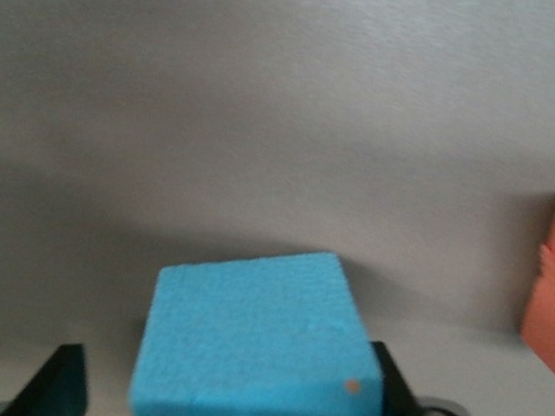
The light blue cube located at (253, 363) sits 48 mm from the gripper's fingertips.
